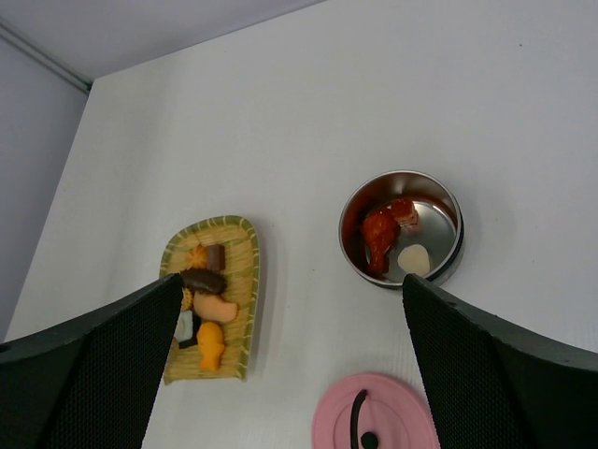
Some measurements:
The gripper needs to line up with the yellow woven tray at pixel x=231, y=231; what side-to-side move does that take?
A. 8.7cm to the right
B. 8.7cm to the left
B. 8.7cm to the left
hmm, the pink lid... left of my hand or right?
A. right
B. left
A. right
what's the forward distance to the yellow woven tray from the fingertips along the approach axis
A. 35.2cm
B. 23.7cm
B. 23.7cm
